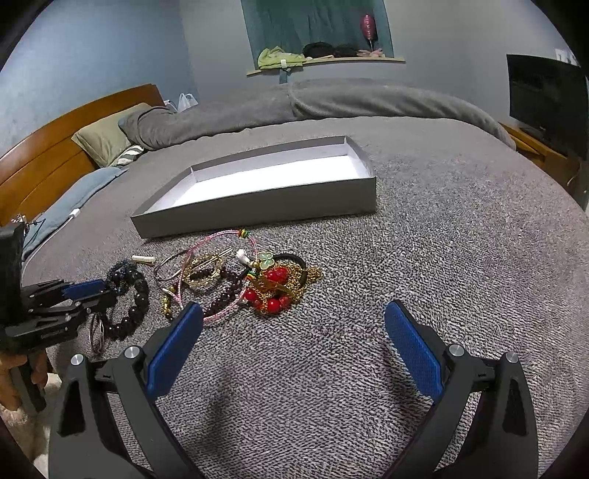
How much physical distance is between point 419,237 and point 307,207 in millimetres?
105

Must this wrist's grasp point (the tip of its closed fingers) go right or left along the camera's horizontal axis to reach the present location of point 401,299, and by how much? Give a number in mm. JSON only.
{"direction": "right", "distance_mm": 73}

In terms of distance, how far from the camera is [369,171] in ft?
0.72

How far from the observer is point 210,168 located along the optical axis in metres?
0.39

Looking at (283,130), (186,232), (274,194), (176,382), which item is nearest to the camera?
(176,382)

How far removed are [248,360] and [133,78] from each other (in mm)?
2303

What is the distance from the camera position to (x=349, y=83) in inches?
39.63

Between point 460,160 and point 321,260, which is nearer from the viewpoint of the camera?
point 321,260

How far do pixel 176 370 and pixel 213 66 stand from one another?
281.1 cm

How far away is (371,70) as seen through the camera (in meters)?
1.66

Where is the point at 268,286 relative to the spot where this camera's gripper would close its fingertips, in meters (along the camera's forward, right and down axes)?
(0.025, -0.017, -0.006)

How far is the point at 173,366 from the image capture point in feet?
0.23

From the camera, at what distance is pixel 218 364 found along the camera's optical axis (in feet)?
0.44

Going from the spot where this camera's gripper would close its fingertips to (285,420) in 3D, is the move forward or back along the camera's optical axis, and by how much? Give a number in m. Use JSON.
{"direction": "back", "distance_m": 0.028}

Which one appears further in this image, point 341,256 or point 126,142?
point 126,142

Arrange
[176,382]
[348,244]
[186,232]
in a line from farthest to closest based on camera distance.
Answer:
[186,232]
[348,244]
[176,382]

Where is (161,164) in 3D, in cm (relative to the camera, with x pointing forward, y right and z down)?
(67.9, -46.4, -27.3)

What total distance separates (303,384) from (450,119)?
31.94 inches

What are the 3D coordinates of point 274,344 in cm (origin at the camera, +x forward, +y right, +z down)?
(13.9, -1.1, 6.8)

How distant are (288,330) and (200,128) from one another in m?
1.02

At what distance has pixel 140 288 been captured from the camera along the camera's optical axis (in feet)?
0.58

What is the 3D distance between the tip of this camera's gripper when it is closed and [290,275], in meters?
0.04

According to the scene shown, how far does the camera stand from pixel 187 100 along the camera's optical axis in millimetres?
1819

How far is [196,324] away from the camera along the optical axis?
9.9cm

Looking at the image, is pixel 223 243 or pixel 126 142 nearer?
pixel 223 243

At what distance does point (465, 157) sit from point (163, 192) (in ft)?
1.69

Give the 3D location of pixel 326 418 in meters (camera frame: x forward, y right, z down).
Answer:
(0.099, 0.020, 0.100)
